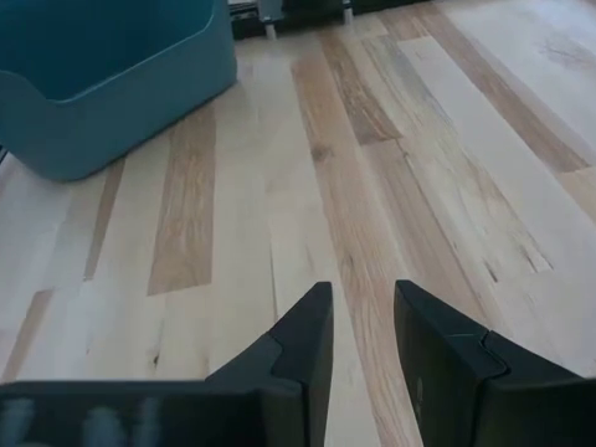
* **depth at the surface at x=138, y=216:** 347 millimeters
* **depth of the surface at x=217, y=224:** 324 millimeters
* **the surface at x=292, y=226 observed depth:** 307 millimeters
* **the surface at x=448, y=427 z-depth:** 69 millimeters
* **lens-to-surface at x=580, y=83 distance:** 366 millimeters
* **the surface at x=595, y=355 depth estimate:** 203 millimeters
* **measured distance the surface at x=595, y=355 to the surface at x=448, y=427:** 191 millimeters
